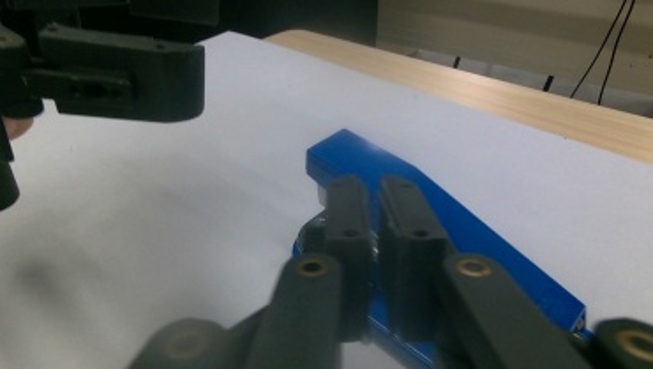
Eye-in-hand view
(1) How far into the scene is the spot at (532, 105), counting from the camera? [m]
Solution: 0.321m
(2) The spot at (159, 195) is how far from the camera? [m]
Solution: 0.235m
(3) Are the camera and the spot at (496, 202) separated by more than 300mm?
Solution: no
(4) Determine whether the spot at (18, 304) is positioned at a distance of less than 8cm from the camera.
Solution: no
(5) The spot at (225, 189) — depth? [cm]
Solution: 23.4cm
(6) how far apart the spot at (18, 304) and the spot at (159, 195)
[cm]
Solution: 8.5cm
